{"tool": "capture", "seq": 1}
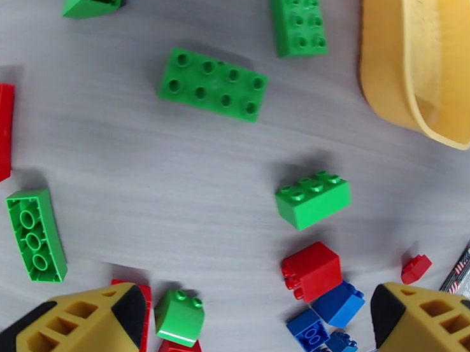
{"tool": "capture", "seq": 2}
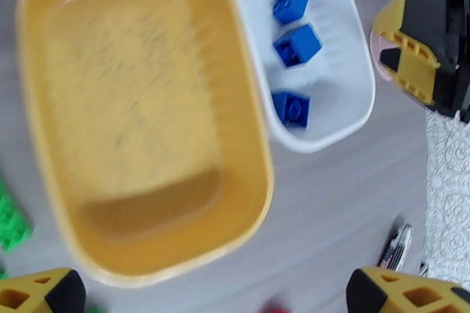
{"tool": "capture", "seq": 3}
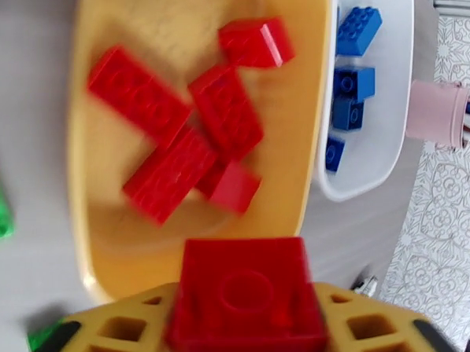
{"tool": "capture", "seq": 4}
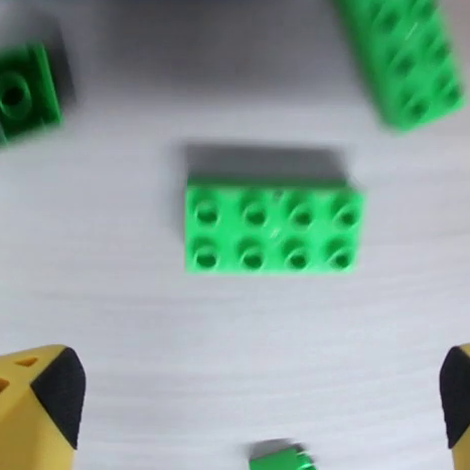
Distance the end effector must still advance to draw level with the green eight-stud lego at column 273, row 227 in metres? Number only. 0.06
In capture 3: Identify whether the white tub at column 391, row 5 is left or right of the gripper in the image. right
